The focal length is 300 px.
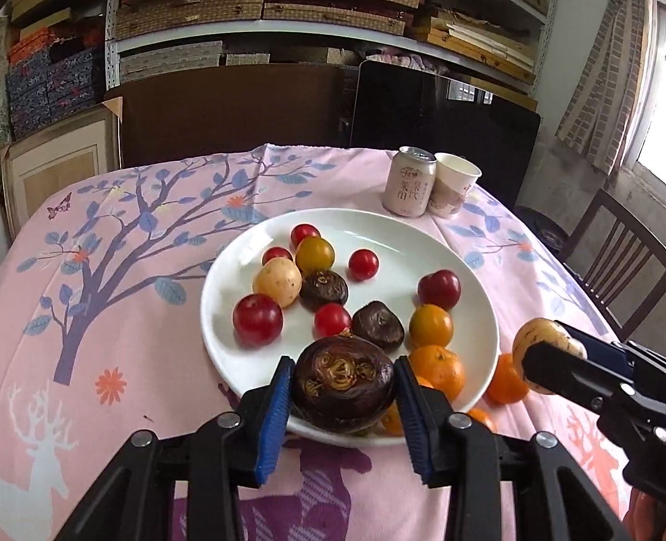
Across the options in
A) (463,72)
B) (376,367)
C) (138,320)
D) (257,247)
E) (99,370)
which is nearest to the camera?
(376,367)

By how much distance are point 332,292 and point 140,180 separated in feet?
1.295

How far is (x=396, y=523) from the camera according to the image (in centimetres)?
13.8

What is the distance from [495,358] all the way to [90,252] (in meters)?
0.454

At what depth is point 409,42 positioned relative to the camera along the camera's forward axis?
2.960 feet

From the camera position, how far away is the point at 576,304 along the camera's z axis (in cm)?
30.7

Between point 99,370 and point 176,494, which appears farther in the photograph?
point 99,370

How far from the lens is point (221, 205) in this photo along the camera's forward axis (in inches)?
15.05

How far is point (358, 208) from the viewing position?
408 millimetres

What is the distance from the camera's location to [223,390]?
19.7 centimetres

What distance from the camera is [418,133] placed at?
3.451 feet

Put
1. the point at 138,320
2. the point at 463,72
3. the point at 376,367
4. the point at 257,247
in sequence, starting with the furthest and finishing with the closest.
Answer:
the point at 463,72
the point at 257,247
the point at 138,320
the point at 376,367

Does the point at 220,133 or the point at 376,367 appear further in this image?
the point at 220,133

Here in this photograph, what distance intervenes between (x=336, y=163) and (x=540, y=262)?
37.7 centimetres

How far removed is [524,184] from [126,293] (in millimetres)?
1778

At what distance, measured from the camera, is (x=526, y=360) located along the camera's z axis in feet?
0.338

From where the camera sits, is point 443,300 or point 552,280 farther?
point 552,280

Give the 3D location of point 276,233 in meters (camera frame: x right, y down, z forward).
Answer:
(-0.058, -0.038, 0.304)

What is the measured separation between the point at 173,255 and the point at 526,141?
5.030ft

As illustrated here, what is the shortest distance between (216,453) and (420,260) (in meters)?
0.292

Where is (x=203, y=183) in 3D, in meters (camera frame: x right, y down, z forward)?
(-0.199, -0.137, 0.415)

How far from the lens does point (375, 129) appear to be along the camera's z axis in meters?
1.017

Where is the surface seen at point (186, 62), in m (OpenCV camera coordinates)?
(-0.531, -0.760, 0.776)
